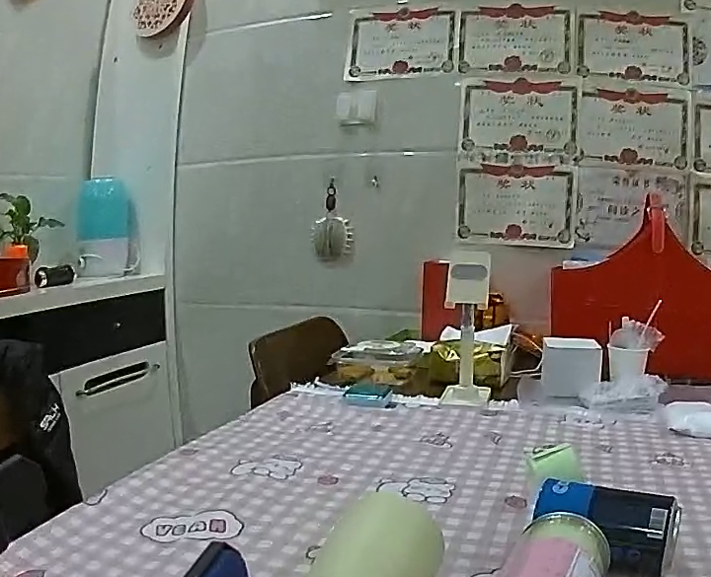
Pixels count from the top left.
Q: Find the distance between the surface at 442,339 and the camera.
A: In camera coordinates, the surface at 442,339 has a depth of 109.4 centimeters.
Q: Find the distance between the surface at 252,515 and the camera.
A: In camera coordinates, the surface at 252,515 has a depth of 55.0 centimeters.
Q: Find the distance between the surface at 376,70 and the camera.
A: In camera coordinates, the surface at 376,70 has a depth of 148.9 centimeters.
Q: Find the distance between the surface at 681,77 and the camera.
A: In camera coordinates, the surface at 681,77 has a depth of 121.9 centimeters.
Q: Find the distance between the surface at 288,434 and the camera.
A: In camera coordinates, the surface at 288,434 has a depth of 78.8 centimeters.
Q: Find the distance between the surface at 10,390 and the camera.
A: In camera coordinates, the surface at 10,390 has a depth of 104.3 centimeters.
